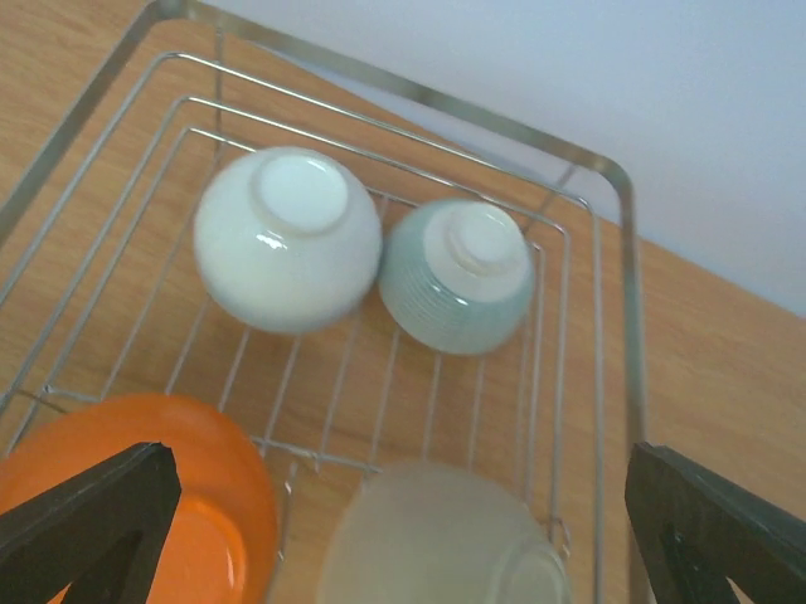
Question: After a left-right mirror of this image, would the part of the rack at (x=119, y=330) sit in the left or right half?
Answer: Right.

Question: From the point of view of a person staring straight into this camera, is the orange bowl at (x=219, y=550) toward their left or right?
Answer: Right.

